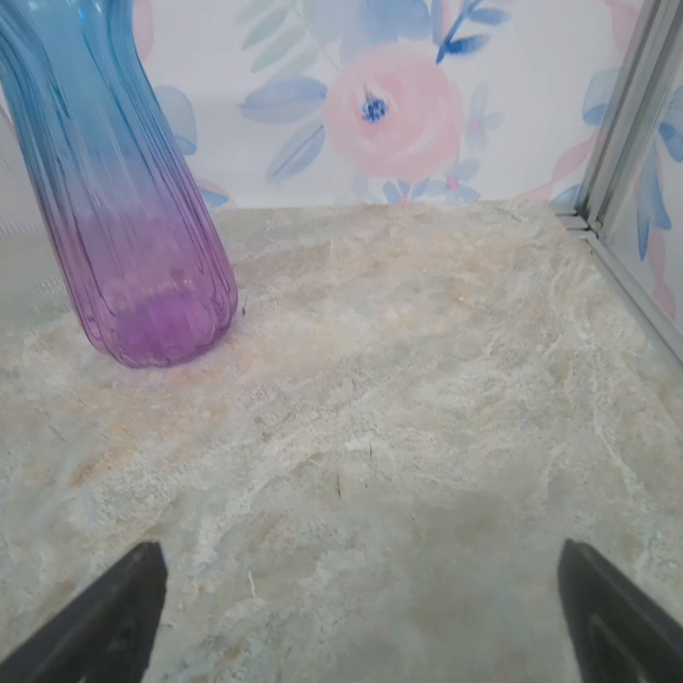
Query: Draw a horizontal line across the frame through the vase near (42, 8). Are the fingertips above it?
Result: no
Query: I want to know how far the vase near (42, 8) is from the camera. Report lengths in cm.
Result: 17.6 centimeters
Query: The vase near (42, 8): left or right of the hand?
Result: left
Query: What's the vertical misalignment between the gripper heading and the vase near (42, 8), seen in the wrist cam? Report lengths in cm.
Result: up: 12.0 centimeters
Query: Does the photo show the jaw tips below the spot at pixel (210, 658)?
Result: no
